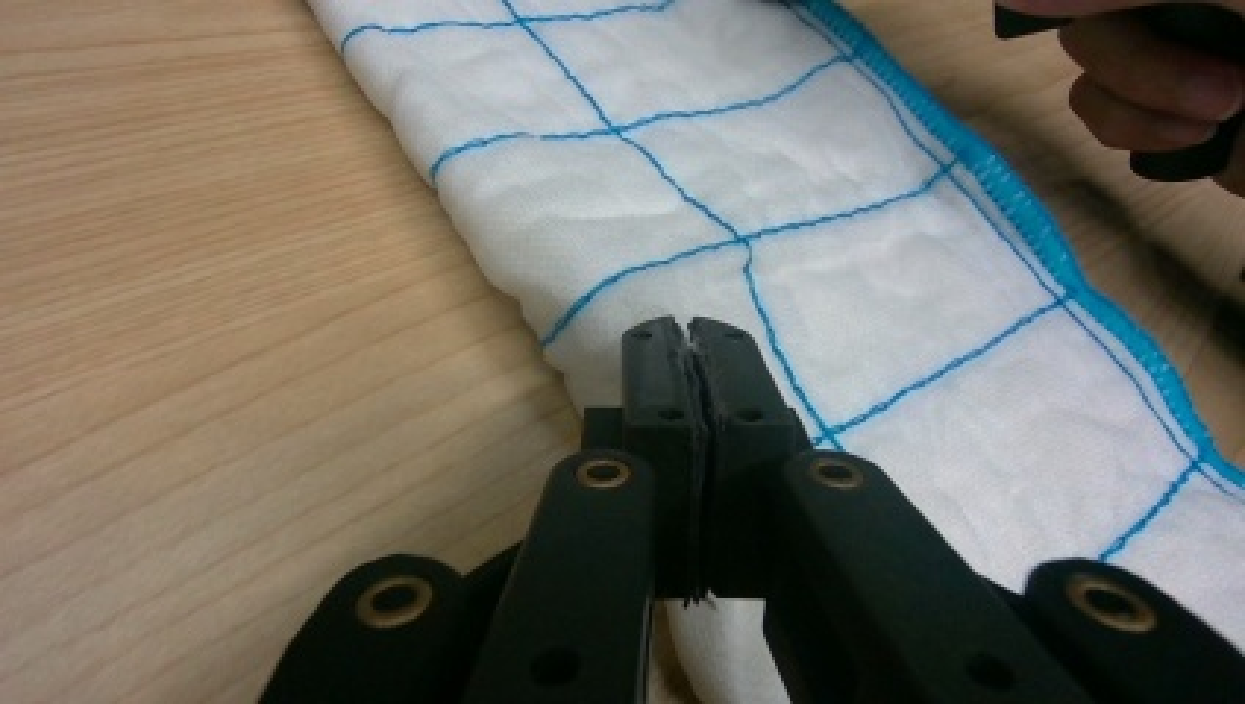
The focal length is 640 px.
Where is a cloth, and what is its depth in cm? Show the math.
Position in the image: (688, 156)
Endpoints: (340, 49), (1194, 411)
Span in pixels = √((1194 − 340)² + (411 − 49)²) = 928 px
Real span ≈ 23.3 cm
Distance = focal length × real span / span in pixels = 640 × 23.3 / 928 = 16.1 cm
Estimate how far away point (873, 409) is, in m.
0.139
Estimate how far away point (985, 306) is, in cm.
16.6
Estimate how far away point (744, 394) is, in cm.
8.2
